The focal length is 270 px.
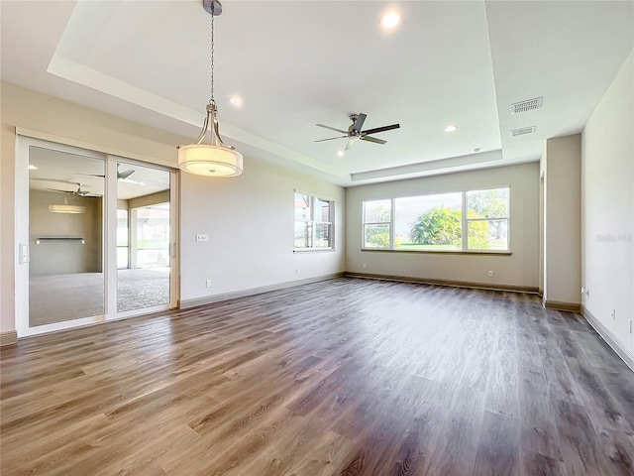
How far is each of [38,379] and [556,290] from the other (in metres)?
6.51

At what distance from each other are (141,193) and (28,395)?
3.41 metres

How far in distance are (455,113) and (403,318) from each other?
3.07 metres

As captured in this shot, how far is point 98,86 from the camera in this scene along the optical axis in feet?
10.2

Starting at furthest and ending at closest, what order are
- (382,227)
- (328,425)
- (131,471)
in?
(382,227)
(328,425)
(131,471)

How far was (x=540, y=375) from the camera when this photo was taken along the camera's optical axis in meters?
2.35

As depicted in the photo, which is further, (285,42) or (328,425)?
(285,42)

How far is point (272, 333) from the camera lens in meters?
3.38

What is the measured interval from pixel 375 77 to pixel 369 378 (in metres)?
3.11

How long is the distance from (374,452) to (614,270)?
10.6 ft

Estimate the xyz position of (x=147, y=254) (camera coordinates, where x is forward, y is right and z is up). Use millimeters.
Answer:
(4746, -2933, -282)

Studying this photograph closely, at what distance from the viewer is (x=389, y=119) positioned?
419cm

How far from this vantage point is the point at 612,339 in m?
2.91

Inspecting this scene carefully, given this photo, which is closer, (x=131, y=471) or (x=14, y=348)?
(x=131, y=471)

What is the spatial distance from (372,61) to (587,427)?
3.38 meters

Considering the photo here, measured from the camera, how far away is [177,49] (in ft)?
8.84

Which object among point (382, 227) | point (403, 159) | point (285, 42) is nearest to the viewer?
point (285, 42)

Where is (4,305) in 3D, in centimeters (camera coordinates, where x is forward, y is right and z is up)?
(295, -335, -73)

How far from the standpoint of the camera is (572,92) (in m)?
3.04

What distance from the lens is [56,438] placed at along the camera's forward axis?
1583 mm

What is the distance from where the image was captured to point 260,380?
2.27 m

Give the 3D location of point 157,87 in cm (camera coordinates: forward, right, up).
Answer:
(339, -197, 185)

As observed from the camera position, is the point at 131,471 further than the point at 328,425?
No
